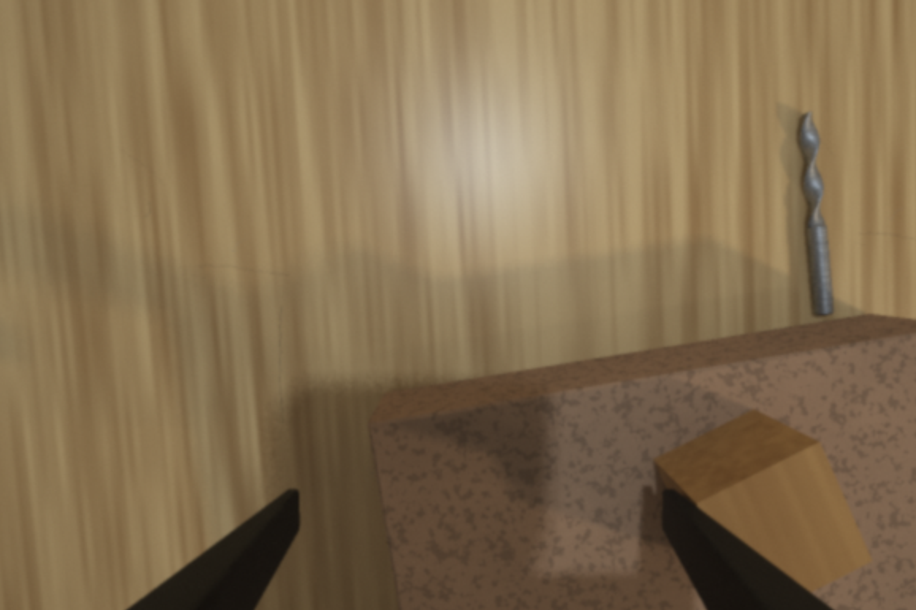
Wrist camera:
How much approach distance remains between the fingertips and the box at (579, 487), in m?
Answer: 0.017
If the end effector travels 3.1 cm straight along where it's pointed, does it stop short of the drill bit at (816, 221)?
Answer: yes
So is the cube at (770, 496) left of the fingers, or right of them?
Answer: right
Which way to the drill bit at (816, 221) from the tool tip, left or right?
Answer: right
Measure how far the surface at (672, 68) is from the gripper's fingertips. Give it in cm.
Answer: 14.5
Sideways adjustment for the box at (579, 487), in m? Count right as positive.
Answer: +0.025
